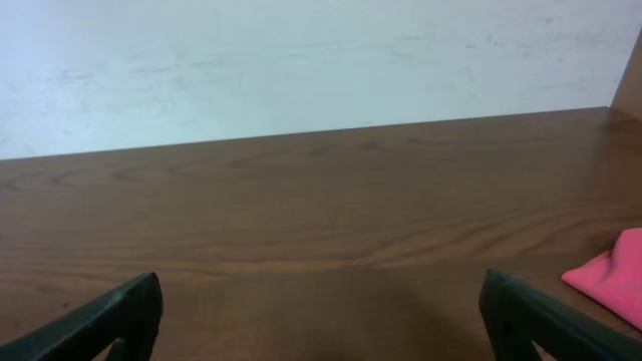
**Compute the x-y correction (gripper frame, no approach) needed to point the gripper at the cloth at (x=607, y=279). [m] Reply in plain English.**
To center the cloth at (x=607, y=279) on the tool axis, the gripper moves 0.233 meters to the right and 0.111 meters down.

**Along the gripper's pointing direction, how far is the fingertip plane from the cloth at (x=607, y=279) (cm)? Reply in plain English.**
Along the gripper's pointing direction, the cloth at (x=607, y=279) lies ahead of the fingertips by 13.3 centimeters.

